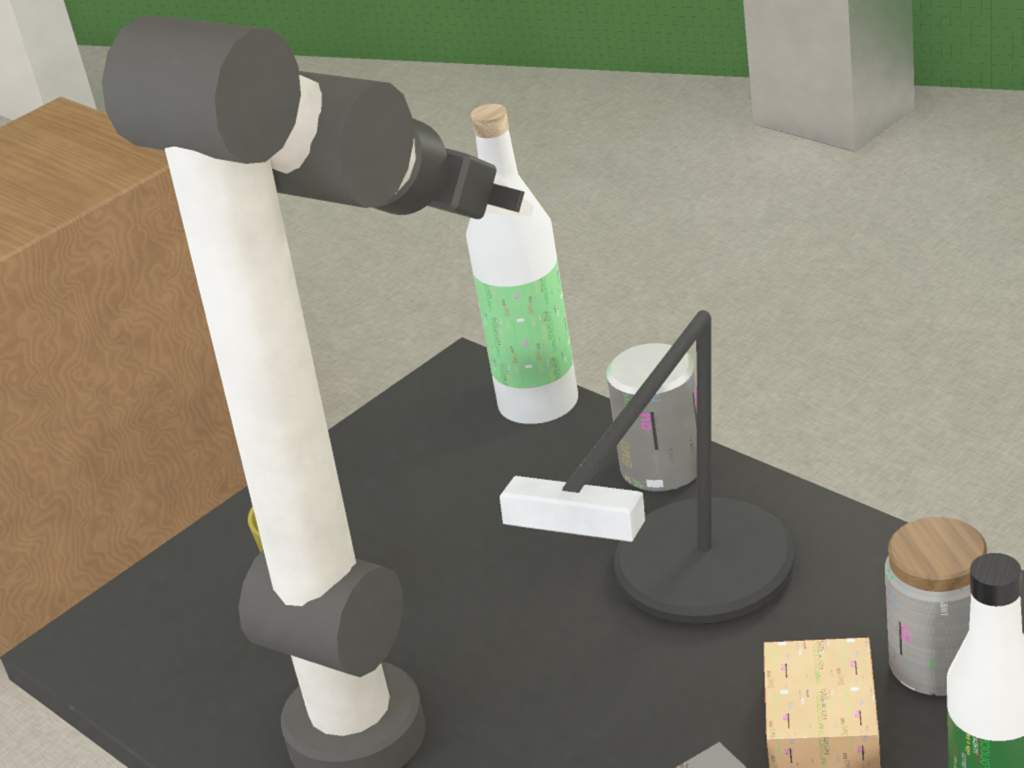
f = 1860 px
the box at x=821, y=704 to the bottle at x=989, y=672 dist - 0.20 m
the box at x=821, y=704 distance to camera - 1.32 m
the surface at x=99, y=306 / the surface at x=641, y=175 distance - 1.40 m
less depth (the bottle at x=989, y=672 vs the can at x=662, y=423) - the bottle
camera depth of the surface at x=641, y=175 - 3.73 m
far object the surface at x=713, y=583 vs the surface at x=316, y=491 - the surface at x=713, y=583
